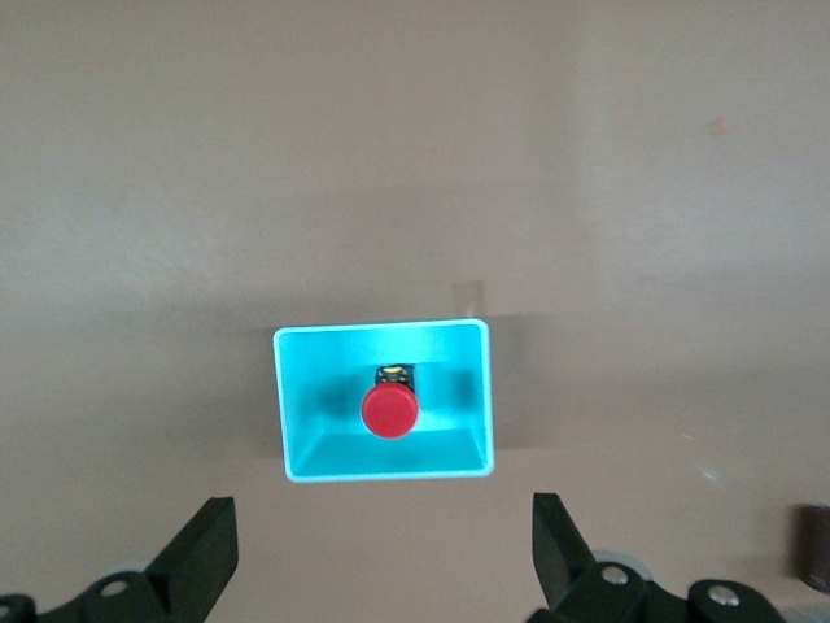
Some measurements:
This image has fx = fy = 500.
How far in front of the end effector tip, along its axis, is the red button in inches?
6.6 inches
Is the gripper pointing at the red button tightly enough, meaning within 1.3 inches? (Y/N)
Y
